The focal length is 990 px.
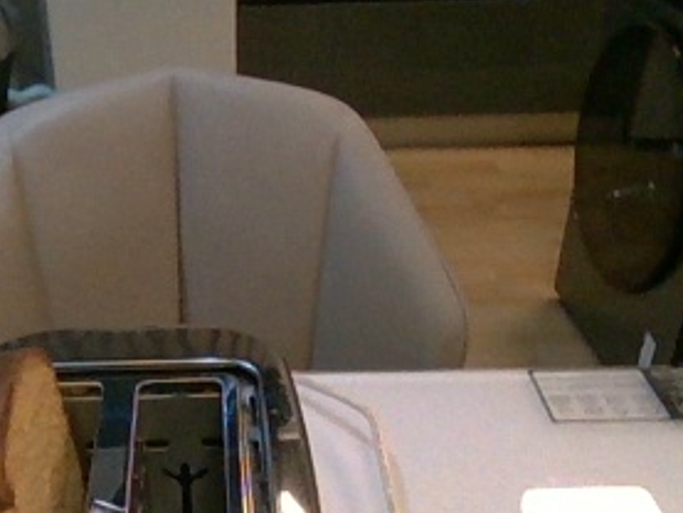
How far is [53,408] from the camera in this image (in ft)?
1.251

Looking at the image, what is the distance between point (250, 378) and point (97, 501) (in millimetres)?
105

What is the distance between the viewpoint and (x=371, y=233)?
2.996 feet

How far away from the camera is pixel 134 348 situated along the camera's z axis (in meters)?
0.447

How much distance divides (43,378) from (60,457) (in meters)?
0.032

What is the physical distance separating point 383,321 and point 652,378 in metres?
0.231

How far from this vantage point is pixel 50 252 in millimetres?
888

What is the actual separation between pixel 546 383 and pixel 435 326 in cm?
12.1

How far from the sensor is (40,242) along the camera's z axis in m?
0.885

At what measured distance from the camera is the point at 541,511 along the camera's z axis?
0.659 m

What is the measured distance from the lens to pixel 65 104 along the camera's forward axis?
2.978ft

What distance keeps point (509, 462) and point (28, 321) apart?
0.447 m

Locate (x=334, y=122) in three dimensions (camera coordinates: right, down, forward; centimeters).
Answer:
(-0.9, -12.2, 94.7)

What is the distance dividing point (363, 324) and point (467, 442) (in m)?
0.220

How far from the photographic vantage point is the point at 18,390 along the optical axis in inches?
13.68

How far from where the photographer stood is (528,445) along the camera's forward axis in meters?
0.727

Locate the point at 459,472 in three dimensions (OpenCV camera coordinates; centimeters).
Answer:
(8.3, 15.2, 69.2)

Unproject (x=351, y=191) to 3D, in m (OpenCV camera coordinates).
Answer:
(0.007, -0.058, 0.927)
